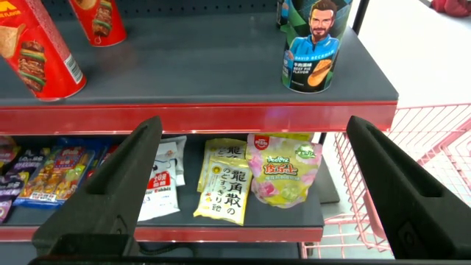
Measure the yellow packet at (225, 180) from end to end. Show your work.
Actual size ≈ 18.3 cm
Endpoints: (218, 218), (230, 158)
Size in the image = √((230 − 218)² + (218 − 158)²) = 61 px
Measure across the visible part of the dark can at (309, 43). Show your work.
Actual size ≈ 5.9 cm
Endpoints: (286, 41), (338, 47)
Size in the image = √((338 − 286)² + (47 − 41)²) = 52 px
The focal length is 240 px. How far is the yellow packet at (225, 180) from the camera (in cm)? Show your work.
Distance = focal length × actual size / size in the image = 240 × 18.3 / 61 = 72.0 cm
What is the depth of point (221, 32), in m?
0.458
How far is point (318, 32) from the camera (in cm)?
25.2
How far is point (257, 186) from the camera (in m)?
0.660
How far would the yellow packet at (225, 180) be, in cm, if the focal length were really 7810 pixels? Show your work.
Distance = focal length × actual size / size in the image = 7810 × 18.3 / 61 = 2343.0 cm
